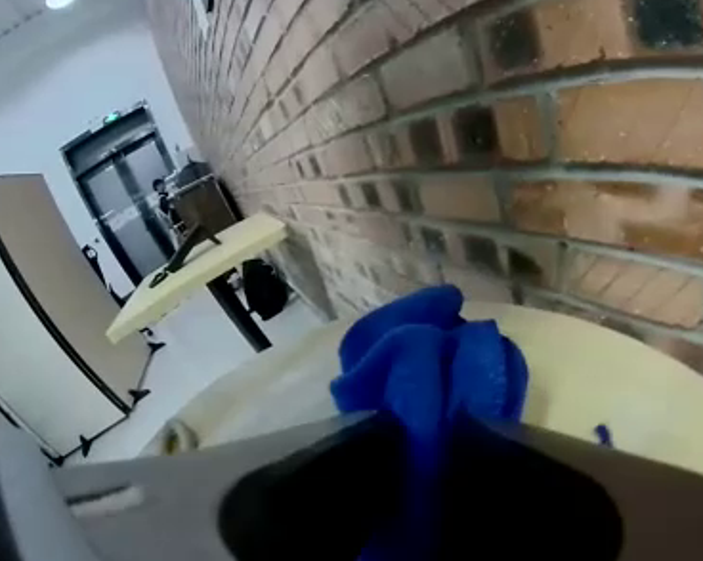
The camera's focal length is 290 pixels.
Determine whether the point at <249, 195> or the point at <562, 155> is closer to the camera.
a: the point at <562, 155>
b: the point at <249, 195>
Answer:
a
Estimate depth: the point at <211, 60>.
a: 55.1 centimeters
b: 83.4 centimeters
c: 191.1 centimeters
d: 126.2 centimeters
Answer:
b
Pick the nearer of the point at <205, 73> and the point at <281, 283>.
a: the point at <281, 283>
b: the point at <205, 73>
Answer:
b
